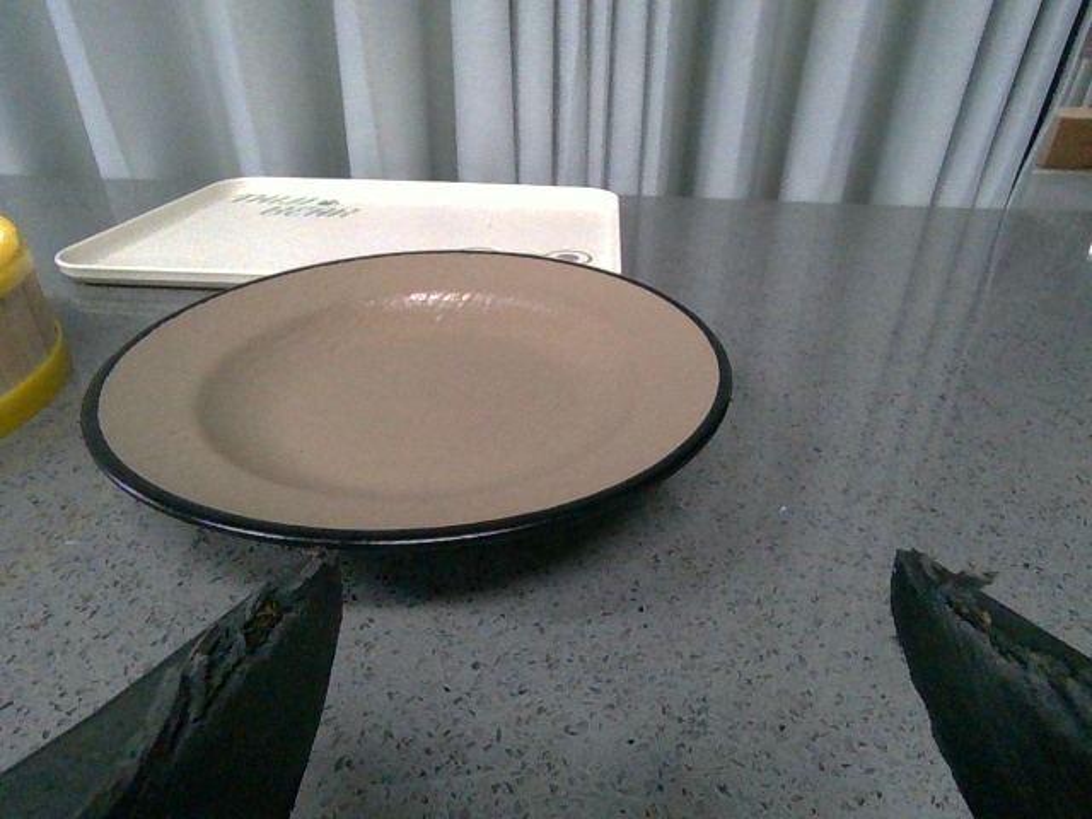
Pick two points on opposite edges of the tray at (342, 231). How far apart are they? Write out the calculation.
Actual size ≈ 40.3 cm
Edges: (88, 238), (618, 217)
Apparent size = √((618 - 88)² + (238 - 217)²) = 530 px
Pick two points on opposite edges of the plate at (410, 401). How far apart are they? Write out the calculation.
Actual size ≈ 20.9 cm
Edges: (80, 416), (731, 383)
Apparent size = √((731 - 80)² + (416 - 383)²) = 652 px
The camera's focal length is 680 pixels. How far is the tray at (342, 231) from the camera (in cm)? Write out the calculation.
Depth = focal length · actual size / apparent size = 680 · 40.3 / 530 = 51.7 cm
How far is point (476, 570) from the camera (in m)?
0.221
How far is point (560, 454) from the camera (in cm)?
25.0
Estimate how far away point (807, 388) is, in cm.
33.9
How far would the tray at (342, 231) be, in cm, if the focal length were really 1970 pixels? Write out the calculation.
Depth = focal length · actual size / apparent size = 1970 · 40.3 / 530 = 149.8 cm
